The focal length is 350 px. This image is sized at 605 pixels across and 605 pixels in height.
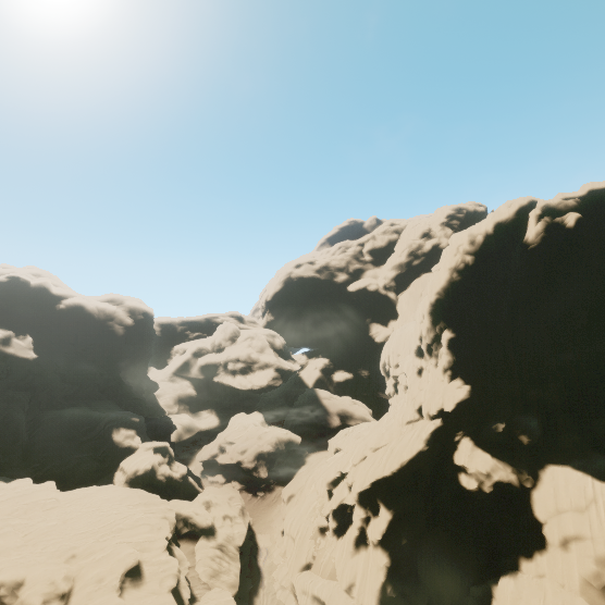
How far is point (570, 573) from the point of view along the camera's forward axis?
24.7 meters

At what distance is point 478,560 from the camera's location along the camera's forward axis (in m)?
29.8

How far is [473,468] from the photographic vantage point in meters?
31.2

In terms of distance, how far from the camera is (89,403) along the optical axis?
6088cm

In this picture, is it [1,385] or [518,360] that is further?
[1,385]

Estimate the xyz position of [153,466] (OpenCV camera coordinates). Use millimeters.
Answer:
(-20257, 22281, 48425)

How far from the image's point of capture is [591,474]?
2757cm

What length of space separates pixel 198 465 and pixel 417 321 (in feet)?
169

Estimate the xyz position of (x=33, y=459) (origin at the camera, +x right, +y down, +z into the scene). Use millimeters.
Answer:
(-35995, 20953, 47463)

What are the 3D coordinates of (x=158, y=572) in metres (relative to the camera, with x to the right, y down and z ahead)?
(-12.51, 23.43, 31.13)

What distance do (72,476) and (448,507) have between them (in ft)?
157

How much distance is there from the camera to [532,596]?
82.5ft

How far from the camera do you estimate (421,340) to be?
42.9 meters

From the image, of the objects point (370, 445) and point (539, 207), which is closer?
point (539, 207)

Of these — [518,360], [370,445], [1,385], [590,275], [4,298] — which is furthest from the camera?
[4,298]

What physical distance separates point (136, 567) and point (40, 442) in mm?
28494

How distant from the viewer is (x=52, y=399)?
57.4m

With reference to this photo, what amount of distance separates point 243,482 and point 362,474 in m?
32.4

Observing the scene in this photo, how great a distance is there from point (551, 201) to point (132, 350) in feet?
239

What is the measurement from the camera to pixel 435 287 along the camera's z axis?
3807cm

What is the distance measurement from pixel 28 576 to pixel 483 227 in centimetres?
4914

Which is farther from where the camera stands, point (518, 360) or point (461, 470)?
point (518, 360)

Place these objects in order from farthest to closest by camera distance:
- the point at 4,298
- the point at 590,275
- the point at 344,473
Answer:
1. the point at 4,298
2. the point at 344,473
3. the point at 590,275
